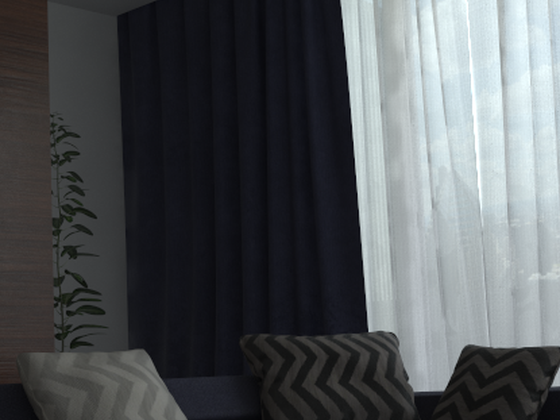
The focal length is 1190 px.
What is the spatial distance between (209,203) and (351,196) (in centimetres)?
94

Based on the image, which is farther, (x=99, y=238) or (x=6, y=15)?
(x=99, y=238)

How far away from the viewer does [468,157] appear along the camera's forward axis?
4.85 metres

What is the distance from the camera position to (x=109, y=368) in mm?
3450

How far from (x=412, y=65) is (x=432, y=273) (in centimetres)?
89

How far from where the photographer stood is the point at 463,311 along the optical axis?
484 cm

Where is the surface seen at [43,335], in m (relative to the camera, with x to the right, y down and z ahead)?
(-0.91, 0.48, 4.62)

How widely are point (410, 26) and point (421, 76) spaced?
10.2 inches

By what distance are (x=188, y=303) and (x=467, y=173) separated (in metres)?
1.73

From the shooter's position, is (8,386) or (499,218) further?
(499,218)

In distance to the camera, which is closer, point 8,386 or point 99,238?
point 8,386

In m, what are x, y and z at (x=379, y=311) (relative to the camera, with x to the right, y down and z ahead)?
(0.43, 0.44, 5.13)

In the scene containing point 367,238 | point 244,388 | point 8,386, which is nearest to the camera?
point 8,386

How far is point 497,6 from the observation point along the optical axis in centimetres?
474

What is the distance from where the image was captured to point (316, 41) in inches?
214

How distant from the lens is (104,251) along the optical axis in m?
6.18

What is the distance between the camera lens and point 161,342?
606 cm

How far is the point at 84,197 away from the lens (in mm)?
6134

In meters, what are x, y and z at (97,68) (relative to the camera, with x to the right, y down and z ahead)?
(-0.95, -0.74, 6.31)

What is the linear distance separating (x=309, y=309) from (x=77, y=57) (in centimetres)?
192

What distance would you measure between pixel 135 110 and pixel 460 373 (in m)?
2.89

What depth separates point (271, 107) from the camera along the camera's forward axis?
18.2 ft

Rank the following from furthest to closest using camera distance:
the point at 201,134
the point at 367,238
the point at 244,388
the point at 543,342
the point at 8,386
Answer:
the point at 201,134 → the point at 367,238 → the point at 543,342 → the point at 244,388 → the point at 8,386
